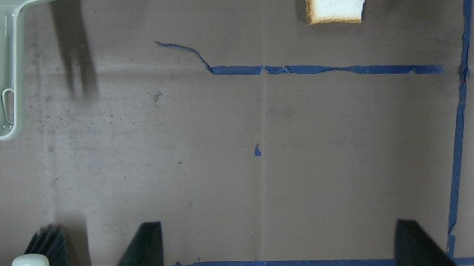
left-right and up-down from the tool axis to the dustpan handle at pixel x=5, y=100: 25 cm to the left, then 3 cm up.
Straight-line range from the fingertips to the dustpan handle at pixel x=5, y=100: 32 cm.
